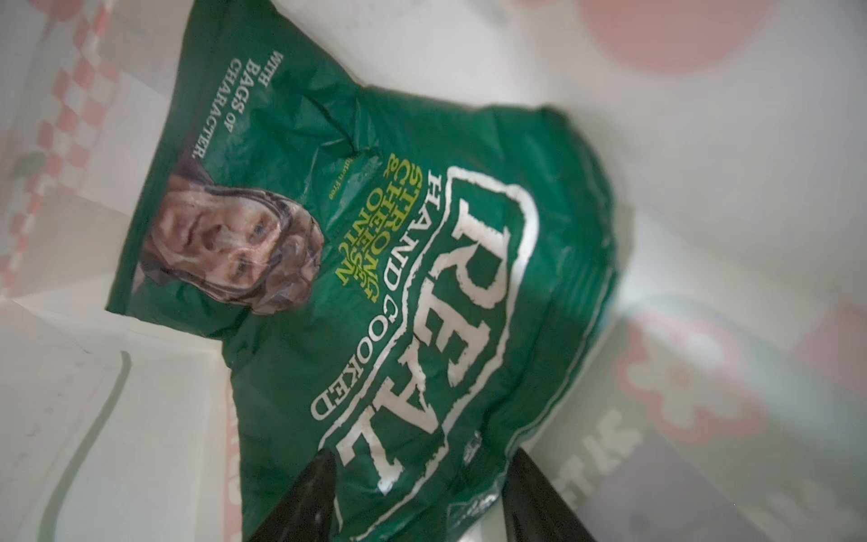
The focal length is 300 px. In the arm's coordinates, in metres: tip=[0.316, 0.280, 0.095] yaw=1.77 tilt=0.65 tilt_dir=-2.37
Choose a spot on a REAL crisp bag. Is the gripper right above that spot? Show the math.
REAL crisp bag: at (375, 235)
Where the gripper would land: (423, 454)
Gap right in the image ≈ -0.027 m
Gap up in the image ≈ 0.074 m
Image right, in the arm's axes = (cos(yaw), sin(yaw)) = (cos(1.77), sin(1.77)) = (-0.198, 0.980)
Image up, in the arm's axes = (-sin(yaw), cos(yaw)) = (-0.980, -0.198)
Move = gap right × image right + gap up × image up = -0.027 × (-0.198, 0.980) + 0.074 × (-0.980, -0.198) = (-0.067, -0.041) m
New position = tip + move = (0.316, 0.280) + (-0.067, -0.041) = (0.249, 0.239) m
Length of the move = √((-0.067)² + (-0.041)²) = 0.079 m
Lined up (within 0.02 m)? 0.079 ≥ 0.02, so no
